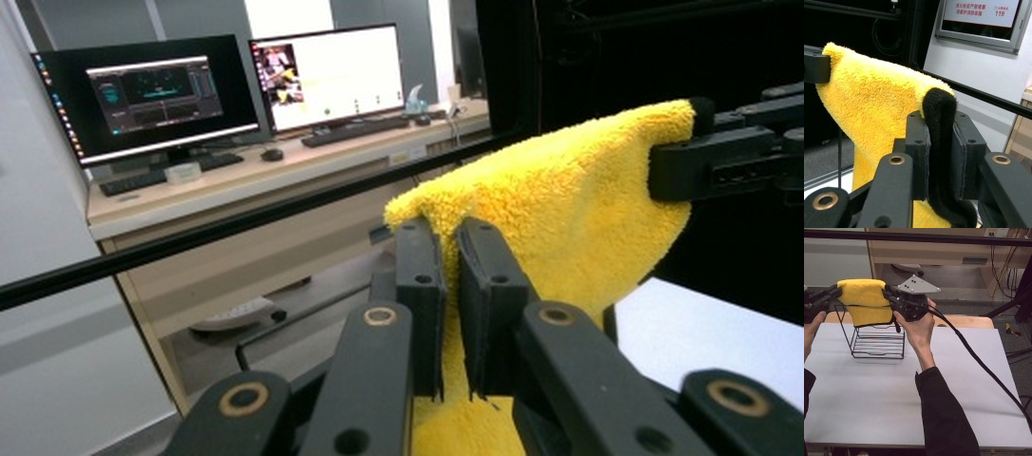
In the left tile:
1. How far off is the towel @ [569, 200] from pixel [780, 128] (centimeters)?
10.9cm.
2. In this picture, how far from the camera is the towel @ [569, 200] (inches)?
5.8in.
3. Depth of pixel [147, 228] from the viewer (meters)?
1.132m.
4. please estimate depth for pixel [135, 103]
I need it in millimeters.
1392mm.
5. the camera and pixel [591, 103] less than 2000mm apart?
Yep.
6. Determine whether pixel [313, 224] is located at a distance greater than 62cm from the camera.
Yep.
